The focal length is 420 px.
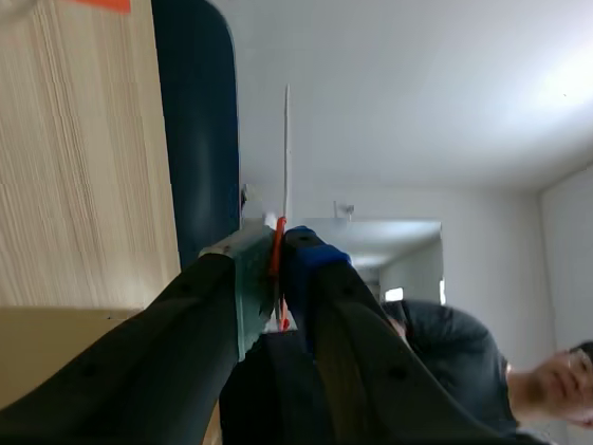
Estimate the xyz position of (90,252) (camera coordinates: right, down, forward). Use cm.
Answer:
(-16.2, 2.4, 33.3)

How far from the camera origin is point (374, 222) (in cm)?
266.6

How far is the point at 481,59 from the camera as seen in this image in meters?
1.416

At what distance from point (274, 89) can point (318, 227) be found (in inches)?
50.84

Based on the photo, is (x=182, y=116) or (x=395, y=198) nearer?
(x=182, y=116)

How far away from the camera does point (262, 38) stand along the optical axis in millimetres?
1355

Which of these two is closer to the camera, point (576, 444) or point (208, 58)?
point (208, 58)

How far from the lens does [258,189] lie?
9.037 feet

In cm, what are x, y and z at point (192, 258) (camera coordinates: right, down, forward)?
(-14.9, 5.2, 60.6)

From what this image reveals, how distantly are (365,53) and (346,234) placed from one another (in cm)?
157.5

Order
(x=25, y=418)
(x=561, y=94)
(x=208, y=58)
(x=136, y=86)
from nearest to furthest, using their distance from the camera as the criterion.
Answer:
1. (x=25, y=418)
2. (x=136, y=86)
3. (x=208, y=58)
4. (x=561, y=94)

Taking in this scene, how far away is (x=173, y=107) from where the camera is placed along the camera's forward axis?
1.725ft

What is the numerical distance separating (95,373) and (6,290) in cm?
22.2

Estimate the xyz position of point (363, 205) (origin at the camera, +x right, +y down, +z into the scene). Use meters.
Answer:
(0.439, -0.110, 2.712)

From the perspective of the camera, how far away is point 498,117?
1.795 metres

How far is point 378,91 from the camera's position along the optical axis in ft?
5.397

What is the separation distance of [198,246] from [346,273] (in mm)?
529

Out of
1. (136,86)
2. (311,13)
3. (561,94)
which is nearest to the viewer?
(136,86)

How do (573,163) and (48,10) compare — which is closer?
(48,10)

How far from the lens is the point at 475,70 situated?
1.480 metres

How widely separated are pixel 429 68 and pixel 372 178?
3.664ft

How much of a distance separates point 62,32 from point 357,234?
102.93 inches

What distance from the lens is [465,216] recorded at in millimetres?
2648
